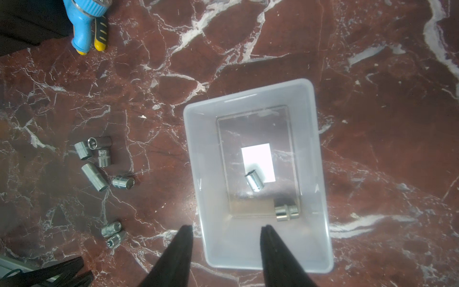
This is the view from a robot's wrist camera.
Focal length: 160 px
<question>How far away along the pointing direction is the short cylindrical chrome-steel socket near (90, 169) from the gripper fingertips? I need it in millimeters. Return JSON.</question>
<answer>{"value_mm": 151}</answer>
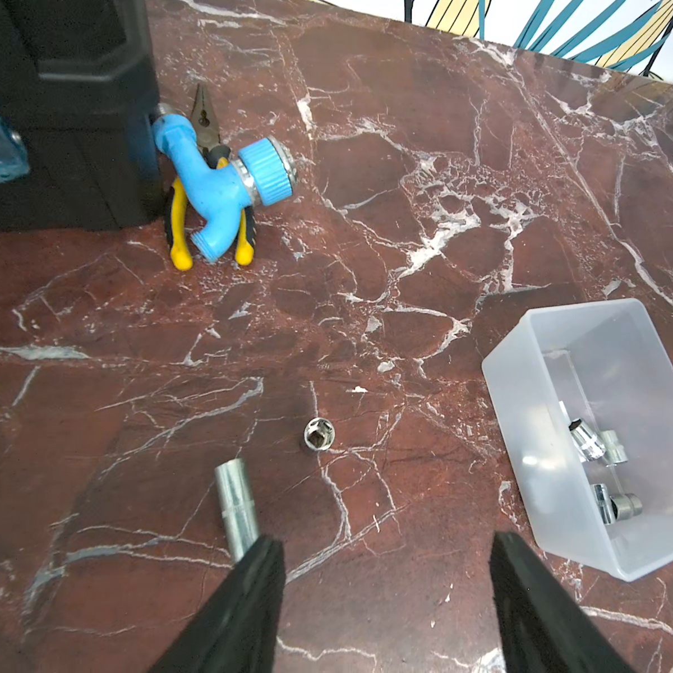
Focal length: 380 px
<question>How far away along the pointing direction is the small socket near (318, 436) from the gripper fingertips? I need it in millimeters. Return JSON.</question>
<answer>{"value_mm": 119}</answer>
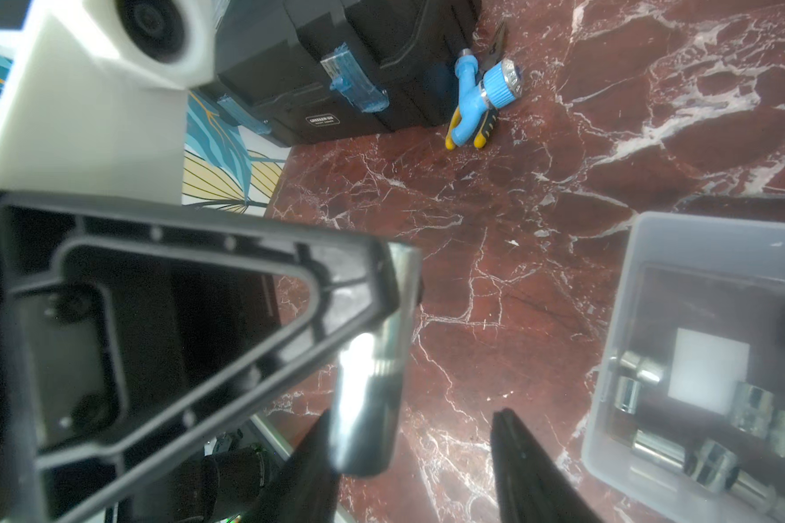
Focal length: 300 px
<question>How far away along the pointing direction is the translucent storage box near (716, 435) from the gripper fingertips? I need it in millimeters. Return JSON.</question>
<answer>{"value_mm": 60}</answer>
